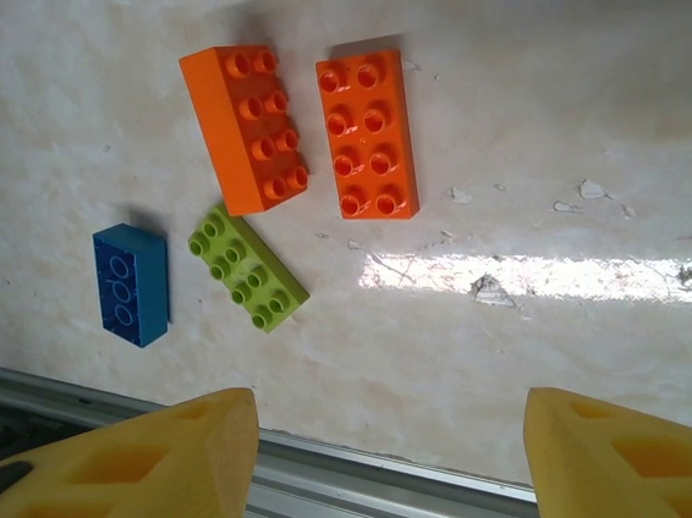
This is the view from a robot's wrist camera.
1. Suppose the image were accidentally flipped horizontally. Would the blue lego located at x=131, y=255 then show up to the left or right of the green brick located at x=239, y=258?
right
2. Which direction, left or right, should a viewer glance to move from the green brick located at x=239, y=258 over to the blue lego located at x=131, y=255 in this picture?
left
